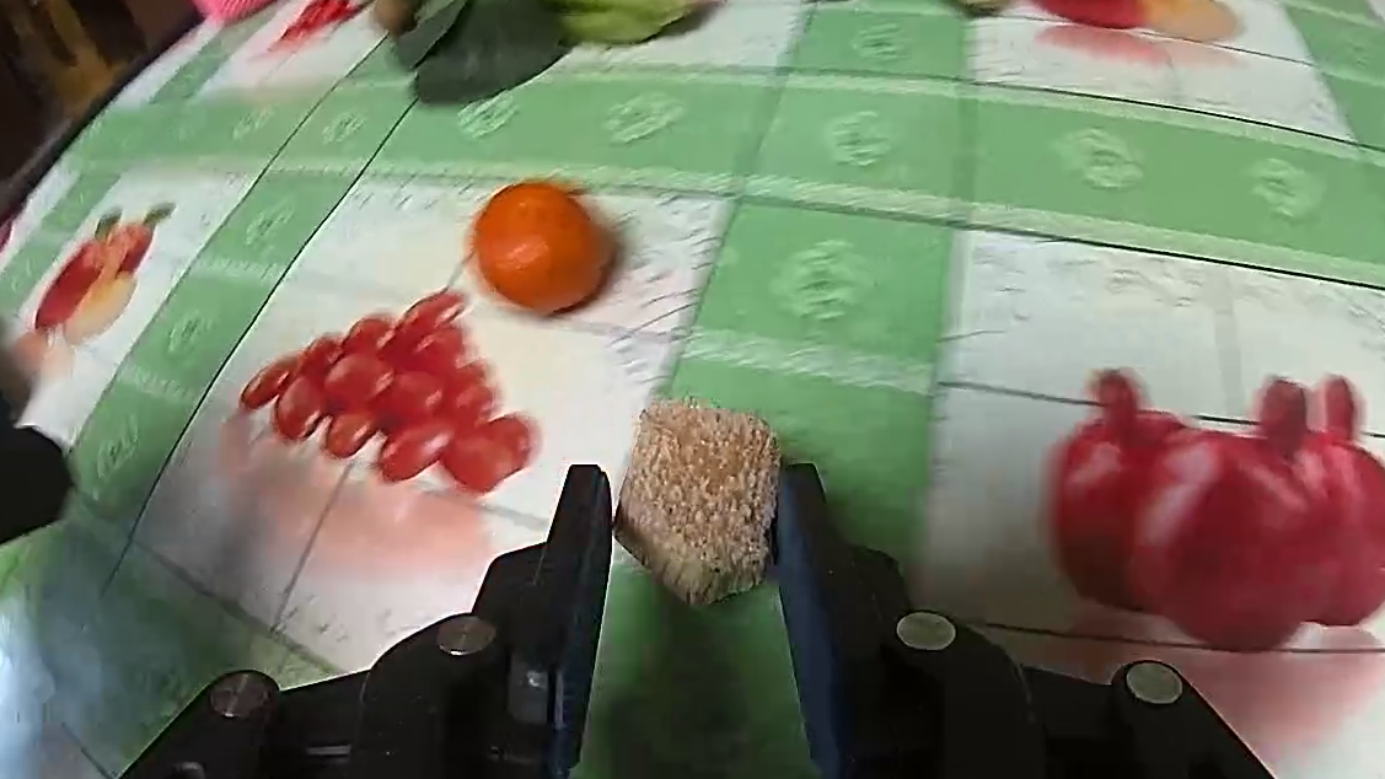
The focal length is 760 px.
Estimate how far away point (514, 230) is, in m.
0.169
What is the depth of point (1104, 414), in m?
0.136
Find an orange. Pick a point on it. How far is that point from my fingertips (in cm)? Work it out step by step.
Where the fingertips would meet: at (683, 507), depth ≈ 12.9 cm
Orange: at (545, 253), depth ≈ 16.8 cm
Forward = object depth − fingertip depth = 16.8 − 12.9 = 3.9 cm
Right of the fingertips ≈ -3.1 cm
Down from the fingertips ≈ -4.7 cm
Distance = √(forward² + right² + down²) = √(3.9² + (-3.1)² + (-4.7)²) = 6.8 cm
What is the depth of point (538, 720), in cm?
6.9
